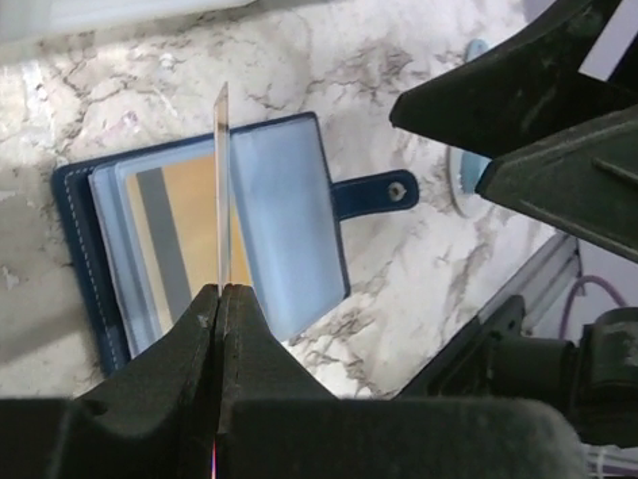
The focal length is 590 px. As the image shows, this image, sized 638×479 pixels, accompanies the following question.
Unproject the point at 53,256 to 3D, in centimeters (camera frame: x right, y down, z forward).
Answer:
(-9.0, 0.6, 18.9)

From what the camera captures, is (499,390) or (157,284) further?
(499,390)

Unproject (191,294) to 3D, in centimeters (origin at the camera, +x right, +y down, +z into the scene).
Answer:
(-5.1, 2.1, 22.6)

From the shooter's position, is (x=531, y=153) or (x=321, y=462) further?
(x=531, y=153)

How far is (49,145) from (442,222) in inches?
12.51

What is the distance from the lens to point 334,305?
1.008 feet

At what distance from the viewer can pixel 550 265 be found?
0.658 meters

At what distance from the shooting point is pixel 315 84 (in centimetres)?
32.0

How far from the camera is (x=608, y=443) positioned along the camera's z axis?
425mm

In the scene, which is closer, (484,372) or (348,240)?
(348,240)

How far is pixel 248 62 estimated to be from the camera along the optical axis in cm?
27.5

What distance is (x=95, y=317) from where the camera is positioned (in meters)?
0.197

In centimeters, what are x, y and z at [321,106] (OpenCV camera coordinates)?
(0.0, -7.4, 32.5)

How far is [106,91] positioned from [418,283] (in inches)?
10.38

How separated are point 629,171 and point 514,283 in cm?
38.6

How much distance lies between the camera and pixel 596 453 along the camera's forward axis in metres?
0.712

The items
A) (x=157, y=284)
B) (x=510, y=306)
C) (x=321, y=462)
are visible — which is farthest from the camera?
(x=510, y=306)

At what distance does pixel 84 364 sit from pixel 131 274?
0.117 feet

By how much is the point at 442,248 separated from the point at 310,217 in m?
0.182

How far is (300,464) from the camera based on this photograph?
32 millimetres

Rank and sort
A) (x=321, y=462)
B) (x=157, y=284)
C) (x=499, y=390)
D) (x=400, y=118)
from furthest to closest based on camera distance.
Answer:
(x=499, y=390)
(x=400, y=118)
(x=157, y=284)
(x=321, y=462)

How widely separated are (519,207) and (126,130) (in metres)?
0.142

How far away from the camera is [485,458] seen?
33mm
